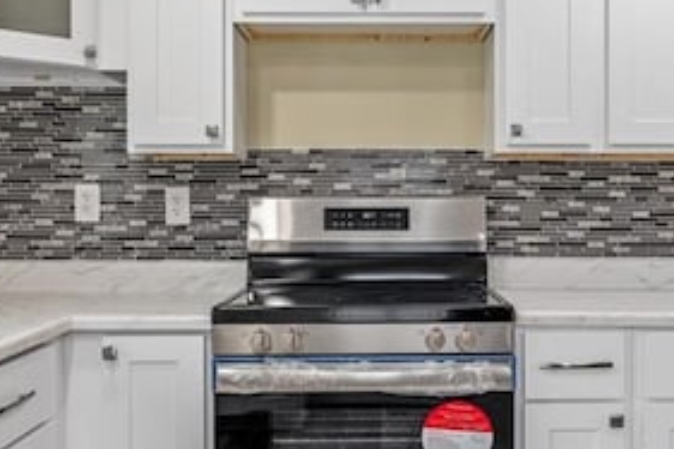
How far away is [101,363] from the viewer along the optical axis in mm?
2251

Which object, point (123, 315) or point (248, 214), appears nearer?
point (123, 315)

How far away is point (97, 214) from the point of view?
282 centimetres

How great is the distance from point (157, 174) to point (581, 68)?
1.38m

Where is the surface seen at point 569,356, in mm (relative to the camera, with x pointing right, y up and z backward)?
(607, -342, -2187)

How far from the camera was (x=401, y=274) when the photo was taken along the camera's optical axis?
2643mm

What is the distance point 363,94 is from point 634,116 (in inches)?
34.0

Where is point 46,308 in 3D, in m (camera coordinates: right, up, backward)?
(-0.80, -0.23, -2.42)

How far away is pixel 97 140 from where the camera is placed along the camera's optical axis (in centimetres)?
282

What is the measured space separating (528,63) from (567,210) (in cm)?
55

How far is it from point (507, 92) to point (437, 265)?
1.88 ft

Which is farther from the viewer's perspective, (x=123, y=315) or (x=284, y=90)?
(x=284, y=90)

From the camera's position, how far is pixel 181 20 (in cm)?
252

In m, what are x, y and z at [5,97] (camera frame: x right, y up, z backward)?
(-1.07, 0.41, -2.83)

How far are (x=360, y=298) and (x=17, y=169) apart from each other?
124 centimetres

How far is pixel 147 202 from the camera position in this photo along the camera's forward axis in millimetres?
2822

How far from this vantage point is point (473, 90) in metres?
2.77

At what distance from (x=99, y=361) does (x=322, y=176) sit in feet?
3.07

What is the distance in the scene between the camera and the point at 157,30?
2.52 metres

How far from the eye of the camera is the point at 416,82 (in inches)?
110
